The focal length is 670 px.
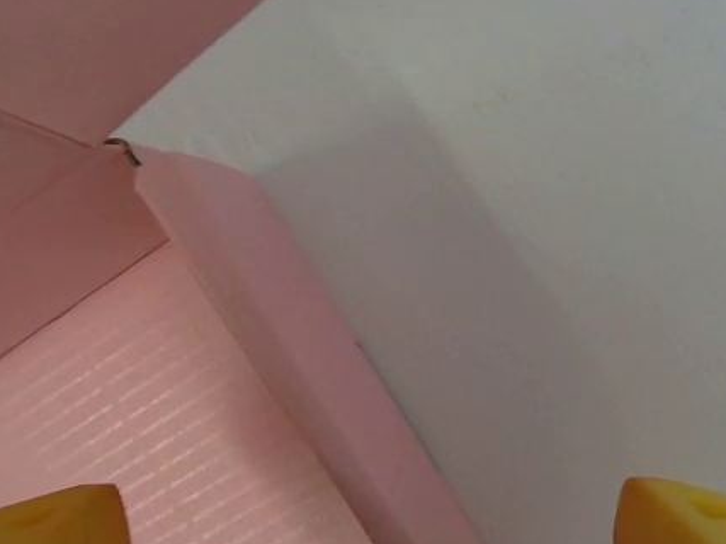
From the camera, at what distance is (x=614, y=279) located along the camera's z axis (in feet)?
0.366

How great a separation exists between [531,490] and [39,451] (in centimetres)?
9.5

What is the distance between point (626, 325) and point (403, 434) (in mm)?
42

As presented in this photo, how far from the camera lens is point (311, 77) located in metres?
0.117

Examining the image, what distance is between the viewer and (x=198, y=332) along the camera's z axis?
0.124 m

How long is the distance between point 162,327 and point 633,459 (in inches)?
3.45

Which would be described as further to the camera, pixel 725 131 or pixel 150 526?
pixel 150 526

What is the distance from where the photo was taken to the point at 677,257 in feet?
0.359

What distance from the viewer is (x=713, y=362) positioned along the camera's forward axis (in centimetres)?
11.0

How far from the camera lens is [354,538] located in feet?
0.403

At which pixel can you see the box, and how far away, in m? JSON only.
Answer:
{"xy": [162, 434], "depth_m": 0.127}

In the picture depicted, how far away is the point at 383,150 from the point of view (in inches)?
4.56

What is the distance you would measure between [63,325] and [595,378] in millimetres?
99

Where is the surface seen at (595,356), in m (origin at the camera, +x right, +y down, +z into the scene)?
(0.040, 0.014, 0.113)

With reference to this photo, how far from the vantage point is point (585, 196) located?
0.364 ft

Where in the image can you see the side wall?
[313, 398]

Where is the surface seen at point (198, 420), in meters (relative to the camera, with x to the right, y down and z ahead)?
(-0.031, 0.028, 0.126)
